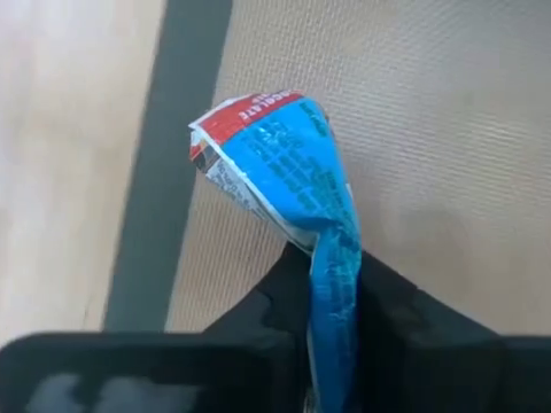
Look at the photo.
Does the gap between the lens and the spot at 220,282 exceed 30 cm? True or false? False.
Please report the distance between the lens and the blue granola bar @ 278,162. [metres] 0.085 m.
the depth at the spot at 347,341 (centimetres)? The camera is 7.6 cm from the spot at 347,341.
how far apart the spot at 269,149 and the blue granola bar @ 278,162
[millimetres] That's roughly 4 mm.
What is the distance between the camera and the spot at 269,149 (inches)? Roughly 3.4 in from the viewpoint.
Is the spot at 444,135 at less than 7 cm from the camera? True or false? False.
